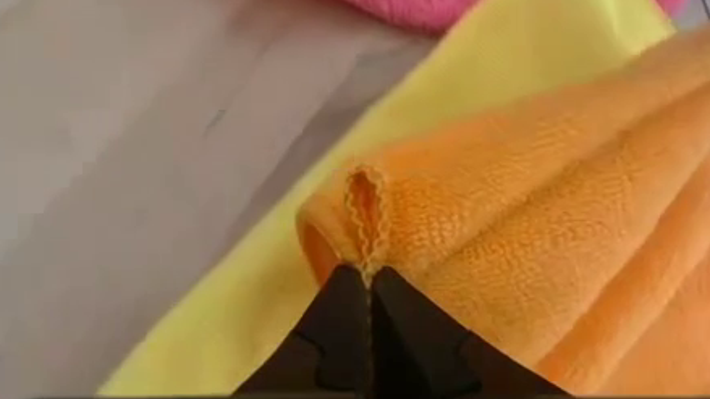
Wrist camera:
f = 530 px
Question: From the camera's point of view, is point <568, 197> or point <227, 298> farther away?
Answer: point <227, 298>

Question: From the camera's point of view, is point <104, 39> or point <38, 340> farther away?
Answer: point <104, 39>

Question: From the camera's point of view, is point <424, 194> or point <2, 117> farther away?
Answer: point <2, 117>

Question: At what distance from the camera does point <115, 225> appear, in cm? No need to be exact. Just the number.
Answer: 16

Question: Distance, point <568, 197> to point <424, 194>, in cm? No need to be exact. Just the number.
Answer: 3

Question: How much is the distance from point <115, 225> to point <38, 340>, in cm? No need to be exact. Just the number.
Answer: 4

